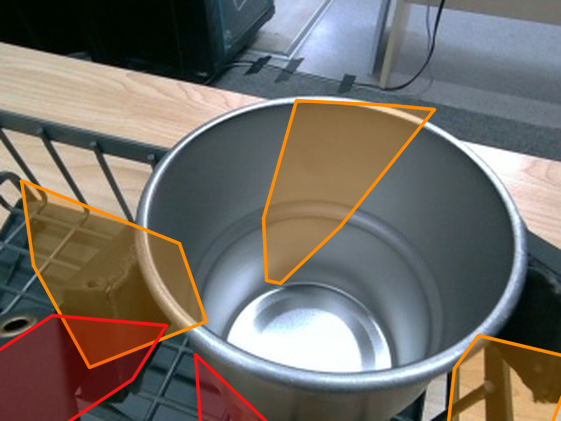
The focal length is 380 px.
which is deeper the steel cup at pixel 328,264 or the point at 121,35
The point at 121,35.
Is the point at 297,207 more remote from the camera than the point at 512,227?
Yep.
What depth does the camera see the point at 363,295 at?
Around 4.9 in.
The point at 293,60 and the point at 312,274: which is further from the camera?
The point at 293,60.
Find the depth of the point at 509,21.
Around 75.5 in.
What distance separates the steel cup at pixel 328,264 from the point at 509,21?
Around 92.5 in.
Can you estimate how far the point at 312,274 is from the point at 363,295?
Around 0.7 in.
